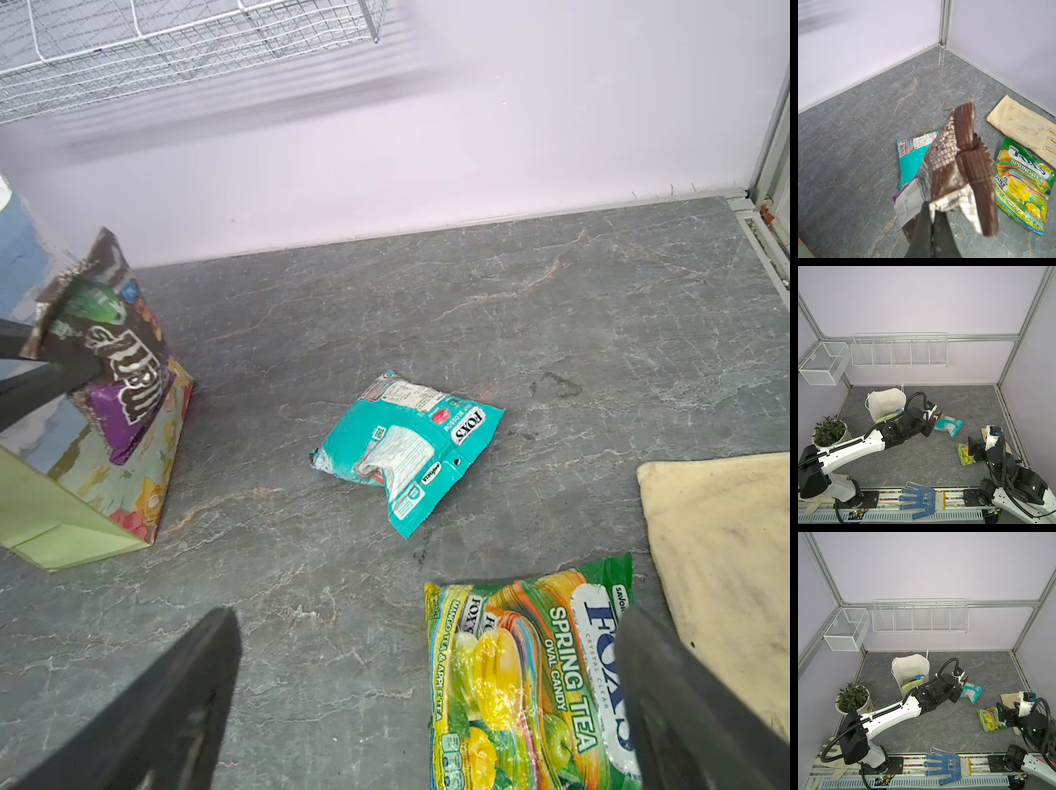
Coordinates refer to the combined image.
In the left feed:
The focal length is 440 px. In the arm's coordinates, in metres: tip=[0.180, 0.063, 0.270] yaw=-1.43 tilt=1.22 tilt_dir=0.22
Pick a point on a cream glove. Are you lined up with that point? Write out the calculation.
Cream glove: at (759, 581)
Where the gripper would land if lowered vertically: (508, 746)
Offset right in the picture ≈ 0.180 m
Offset up in the picture ≈ 0.080 m
Picture right, in the arm's axes = (cos(yaw), sin(yaw)) = (cos(-1.43), sin(-1.43)) = (0.140, -0.990)
Picture up, in the arm's axes = (-sin(yaw), cos(yaw)) = (0.990, 0.140)
Move = offset right · picture right + offset up · picture up = 0.180 · (0.140, -0.990) + 0.080 · (0.990, 0.140) = (0.104, -0.167) m
New position = tip + move = (0.180, 0.063) + (0.104, -0.167) = (0.284, -0.104) m
Distance to move = √(0.104² + (-0.167)²) = 0.197 m
Lined up (within 0.02 m)? 0.197 ≥ 0.02, so no
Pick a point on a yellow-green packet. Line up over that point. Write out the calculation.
Yellow-green packet: at (526, 676)
Where the gripper would land if lowered vertically: (508, 746)
Offset right in the picture ≈ 0.017 m
Offset up in the picture ≈ 0.031 m
Picture right, in the arm's axes = (cos(yaw), sin(yaw)) = (cos(-1.43), sin(-1.43)) = (0.140, -0.990)
Picture up, in the arm's axes = (-sin(yaw), cos(yaw)) = (0.990, 0.140)
Move = offset right · picture right + offset up · picture up = 0.017 · (0.140, -0.990) + 0.031 · (0.990, 0.140) = (0.033, -0.012) m
New position = tip + move = (0.180, 0.063) + (0.033, -0.012) = (0.213, 0.051) m
Distance to move = √(0.033² + (-0.012)²) = 0.035 m
Already lined up (within 0.02 m)? 0.035 ≥ 0.02, so no
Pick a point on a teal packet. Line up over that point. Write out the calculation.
Teal packet: at (407, 445)
Where the gripper would land if lowered vertically: (508, 746)
Offset right in the picture ≈ -0.056 m
Offset up in the picture ≈ 0.188 m
Picture right, in the arm's axes = (cos(yaw), sin(yaw)) = (cos(-1.43), sin(-1.43)) = (0.140, -0.990)
Picture up, in the arm's axes = (-sin(yaw), cos(yaw)) = (0.990, 0.140)
Move = offset right · picture right + offset up · picture up = -0.056 · (0.140, -0.990) + 0.188 · (0.990, 0.140) = (0.178, 0.082) m
New position = tip + move = (0.180, 0.063) + (0.178, 0.082) = (0.358, 0.145) m
Distance to move = √(0.178² + 0.082²) = 0.196 m
Already lined up (within 0.02 m)? 0.196 ≥ 0.02, so no
